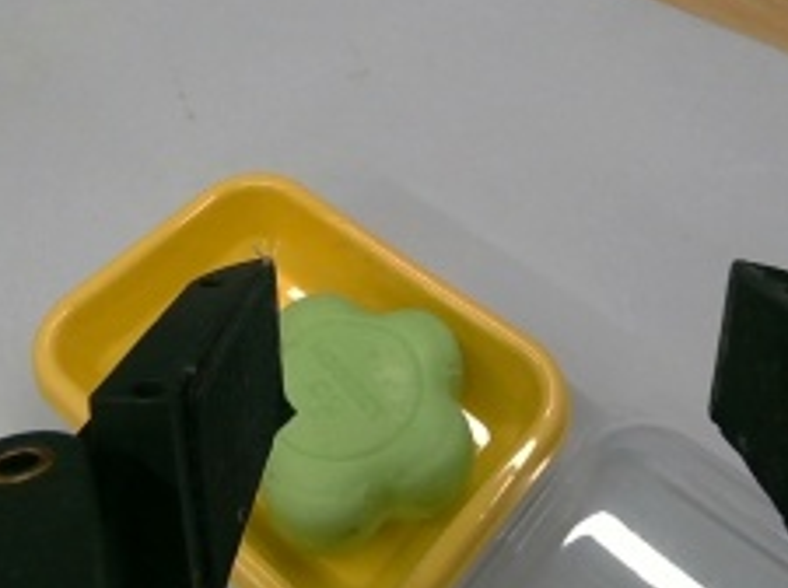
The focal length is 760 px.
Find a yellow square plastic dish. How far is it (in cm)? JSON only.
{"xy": [127, 302], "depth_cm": 22.1}
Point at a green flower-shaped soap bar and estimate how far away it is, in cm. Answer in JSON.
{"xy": [369, 414], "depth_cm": 17.8}
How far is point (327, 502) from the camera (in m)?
0.17
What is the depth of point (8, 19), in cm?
34.1
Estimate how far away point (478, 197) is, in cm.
27.9
